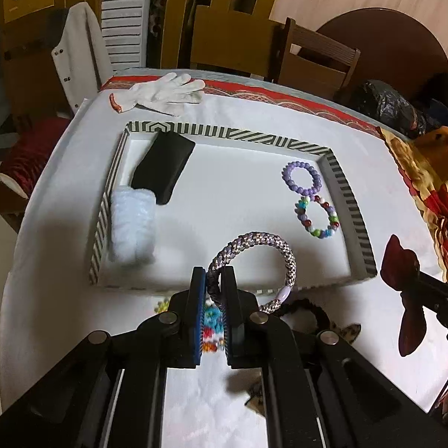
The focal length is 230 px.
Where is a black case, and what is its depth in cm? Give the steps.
Position in the image: (164, 166)
Endpoints: (143, 157), (180, 175)
Span in the image = sqrt((180 - 143)^2 + (175 - 157)^2) = 41 px
True span ≈ 5.1 cm
Depth = focal length * true span / span in the image = 230 * 5.1 / 41 = 28.6 cm
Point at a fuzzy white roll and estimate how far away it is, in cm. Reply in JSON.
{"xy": [132, 222], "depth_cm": 21.5}
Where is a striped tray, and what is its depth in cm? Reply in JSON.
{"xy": [346, 190], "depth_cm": 30.9}
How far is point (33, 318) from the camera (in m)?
0.168
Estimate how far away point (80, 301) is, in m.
0.194
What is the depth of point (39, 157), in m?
0.651
